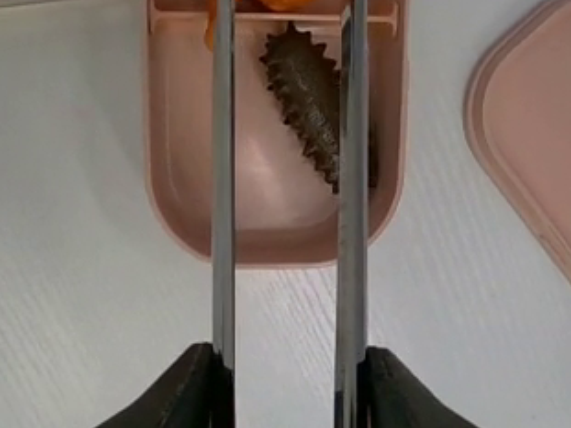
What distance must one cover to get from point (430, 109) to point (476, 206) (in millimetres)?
51

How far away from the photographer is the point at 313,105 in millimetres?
296

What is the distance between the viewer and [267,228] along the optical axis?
0.315 m

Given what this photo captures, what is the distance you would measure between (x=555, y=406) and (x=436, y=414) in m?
0.289

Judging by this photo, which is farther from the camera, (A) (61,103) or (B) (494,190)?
(B) (494,190)

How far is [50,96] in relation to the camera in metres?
0.305

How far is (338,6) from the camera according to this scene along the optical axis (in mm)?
307

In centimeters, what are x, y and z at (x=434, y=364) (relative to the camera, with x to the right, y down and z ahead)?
(7.3, 7.4, 34.3)

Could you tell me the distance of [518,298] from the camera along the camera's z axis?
34.6cm

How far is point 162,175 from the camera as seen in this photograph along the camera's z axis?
0.987 feet

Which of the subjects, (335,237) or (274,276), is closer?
(335,237)

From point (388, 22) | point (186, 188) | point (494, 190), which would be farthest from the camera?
point (494, 190)

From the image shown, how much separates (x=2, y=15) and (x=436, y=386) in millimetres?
254

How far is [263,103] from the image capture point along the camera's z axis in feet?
1.026

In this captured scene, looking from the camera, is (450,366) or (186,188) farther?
(450,366)

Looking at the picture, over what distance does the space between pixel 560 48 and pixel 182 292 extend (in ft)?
0.676

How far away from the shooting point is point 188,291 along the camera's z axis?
12.68 inches

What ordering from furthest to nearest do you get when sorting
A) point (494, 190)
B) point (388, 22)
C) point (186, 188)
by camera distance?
point (494, 190)
point (186, 188)
point (388, 22)

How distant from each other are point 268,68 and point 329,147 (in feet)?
0.133

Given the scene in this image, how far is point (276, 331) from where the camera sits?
330 mm

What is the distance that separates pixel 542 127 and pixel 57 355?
245 mm

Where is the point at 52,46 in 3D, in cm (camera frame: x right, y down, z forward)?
(-9.6, -6.8, 30.3)

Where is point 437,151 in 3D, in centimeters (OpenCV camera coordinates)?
(7.0, -2.8, 33.2)
